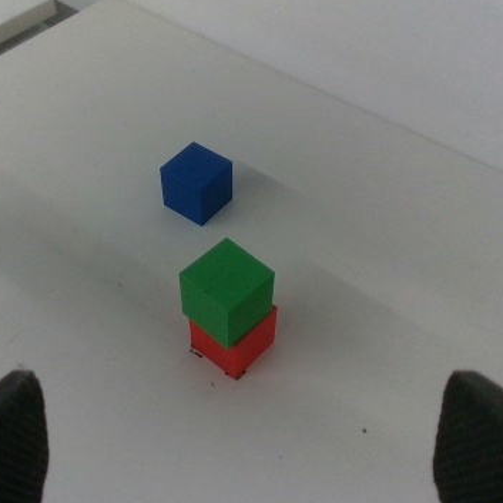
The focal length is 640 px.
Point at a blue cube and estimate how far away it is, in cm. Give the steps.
Location: (195, 173)
Edge pixels: (165, 164), (228, 200)
Size in the image = sqrt((228 - 165)^2 + (200 - 164)^2) = 73 px
Actual size: about 7.0 cm
Distance from the camera = focal length * actual size / size in the image = 640 * 7.0 / 73 = 61.4 cm
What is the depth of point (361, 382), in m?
0.494
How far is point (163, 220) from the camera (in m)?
0.622
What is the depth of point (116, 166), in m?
0.679
